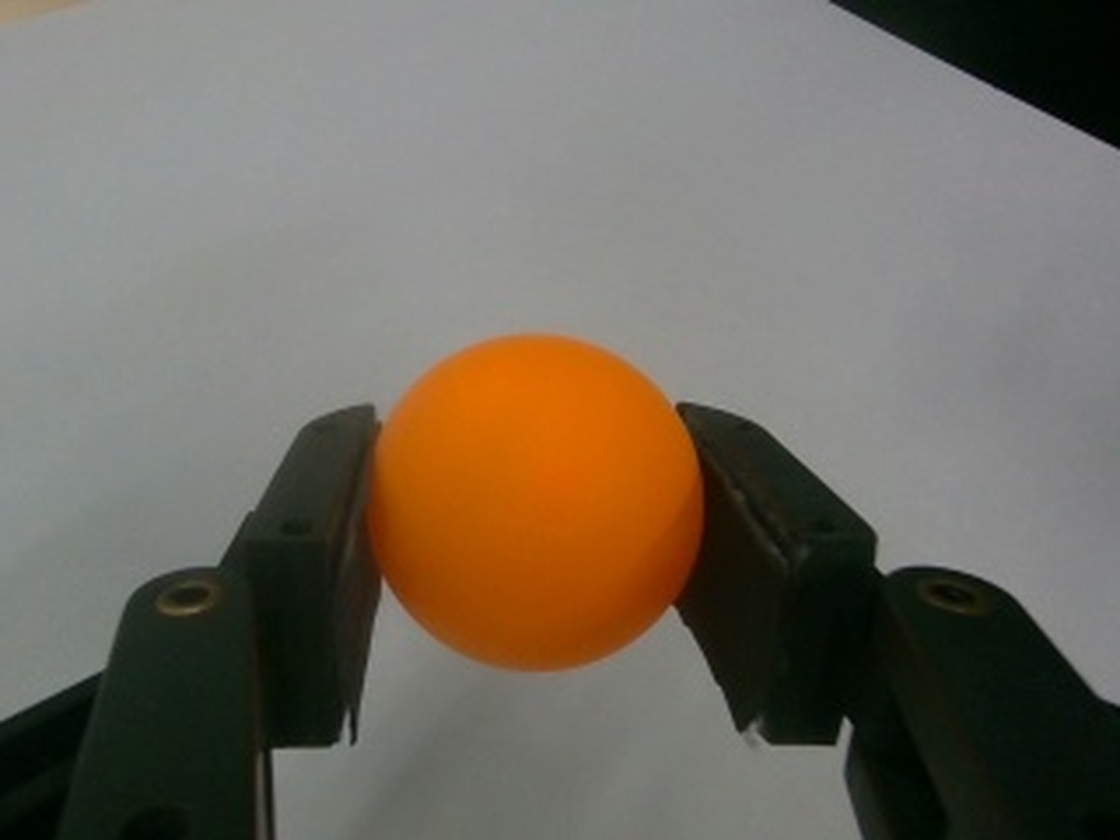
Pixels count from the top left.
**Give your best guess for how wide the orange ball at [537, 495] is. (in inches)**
1.4

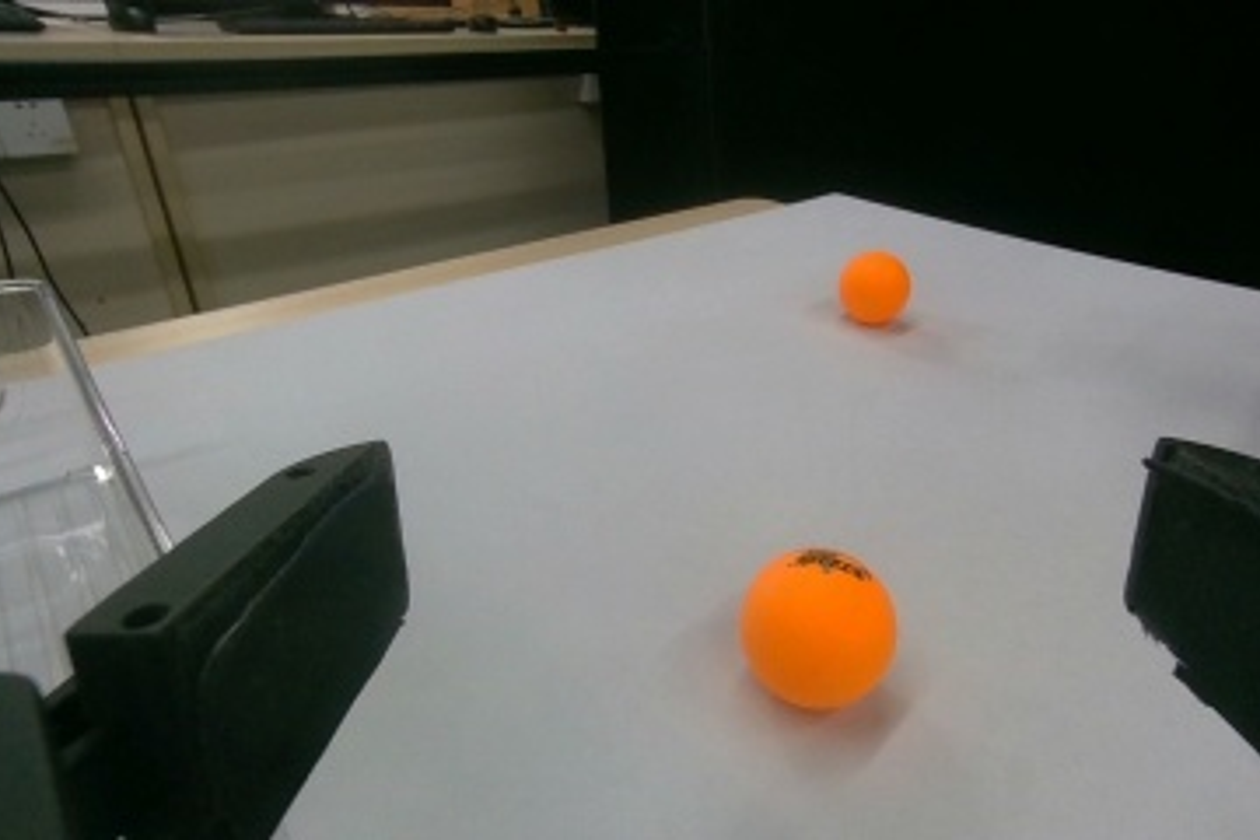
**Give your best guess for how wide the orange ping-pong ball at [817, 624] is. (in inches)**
1.5

